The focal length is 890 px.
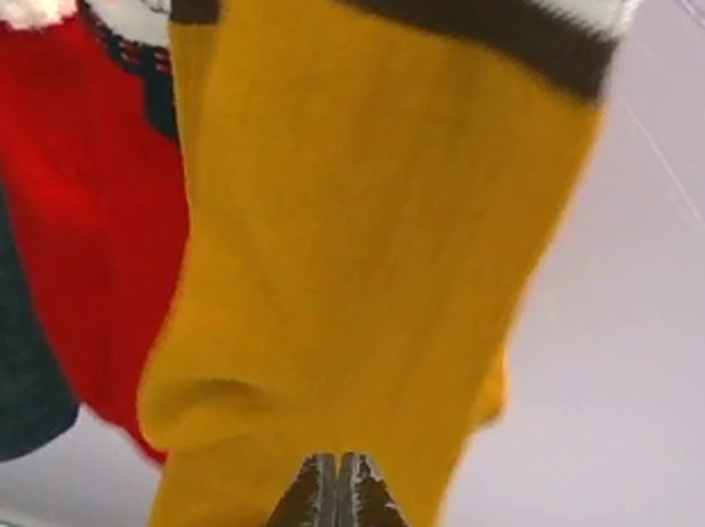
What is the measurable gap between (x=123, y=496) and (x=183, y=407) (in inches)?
11.83

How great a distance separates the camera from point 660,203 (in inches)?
12.76

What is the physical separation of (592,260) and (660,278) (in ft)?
0.086

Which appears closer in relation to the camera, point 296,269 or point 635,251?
point 296,269

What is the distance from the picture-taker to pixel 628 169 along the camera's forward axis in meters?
0.321

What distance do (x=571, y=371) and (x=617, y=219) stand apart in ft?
0.229

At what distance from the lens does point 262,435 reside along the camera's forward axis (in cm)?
18.6

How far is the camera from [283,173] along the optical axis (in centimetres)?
15.7

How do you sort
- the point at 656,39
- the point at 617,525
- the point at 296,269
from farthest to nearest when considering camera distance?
the point at 617,525, the point at 656,39, the point at 296,269

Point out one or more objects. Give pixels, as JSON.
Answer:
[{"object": "mustard sock", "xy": [362, 230]}]

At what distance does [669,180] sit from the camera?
320 millimetres

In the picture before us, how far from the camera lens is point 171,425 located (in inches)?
7.41

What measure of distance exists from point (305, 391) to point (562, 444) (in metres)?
0.235

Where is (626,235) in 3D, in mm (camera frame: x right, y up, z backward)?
(101, 11, -333)

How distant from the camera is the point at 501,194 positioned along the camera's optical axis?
0.489 feet

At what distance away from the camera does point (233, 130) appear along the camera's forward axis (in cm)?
15.6

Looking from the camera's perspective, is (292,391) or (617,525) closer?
(292,391)

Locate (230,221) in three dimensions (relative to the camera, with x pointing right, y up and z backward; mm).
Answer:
(-22, 8, -164)
